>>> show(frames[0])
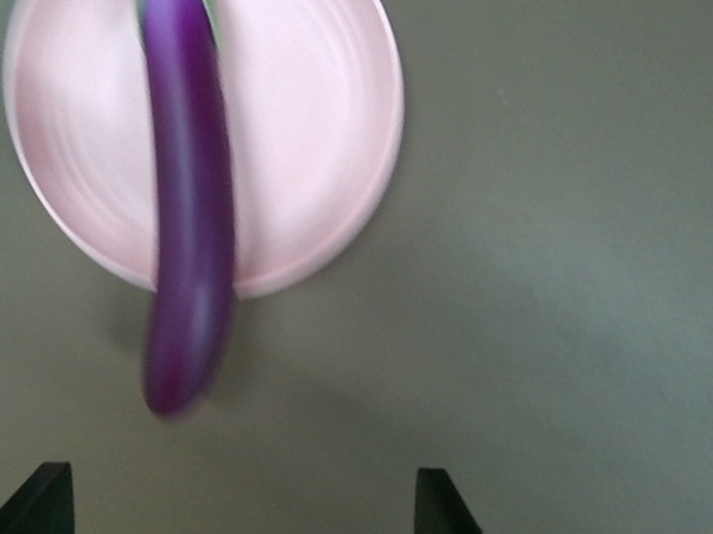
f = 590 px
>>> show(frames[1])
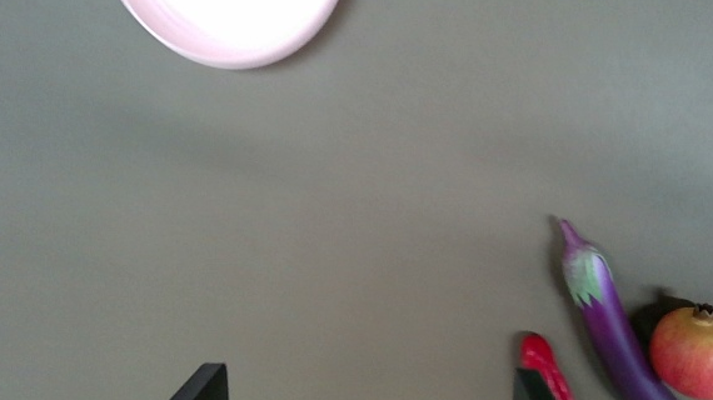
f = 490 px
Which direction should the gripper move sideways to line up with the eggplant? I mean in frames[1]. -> right
